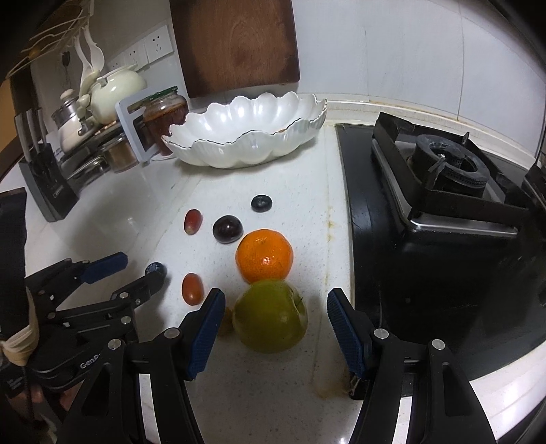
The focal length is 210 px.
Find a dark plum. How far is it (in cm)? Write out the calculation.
Location: (228, 229)
Endpoints: (221, 217), (233, 242)
Span in pixels = √((233 − 221)² + (242 − 217)²) = 28 px
Actual span ≈ 2.6 cm
Depth = focal length × actual span / span in pixels = 210 × 2.6 / 28 = 19.5 cm
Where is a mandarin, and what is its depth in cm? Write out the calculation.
Location: (264, 254)
Endpoints: (235, 259), (293, 251)
Span in pixels = √((293 − 235)² + (259 − 251)²) = 59 px
Actual span ≈ 4.5 cm
Depth = focal length × actual span / span in pixels = 210 × 4.5 / 59 = 16.0 cm
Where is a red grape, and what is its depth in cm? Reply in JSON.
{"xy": [193, 221], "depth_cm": 21.6}
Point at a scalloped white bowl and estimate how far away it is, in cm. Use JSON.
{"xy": [259, 150], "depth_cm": 24.6}
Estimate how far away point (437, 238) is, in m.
0.165
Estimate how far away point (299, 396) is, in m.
0.107
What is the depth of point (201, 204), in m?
0.256
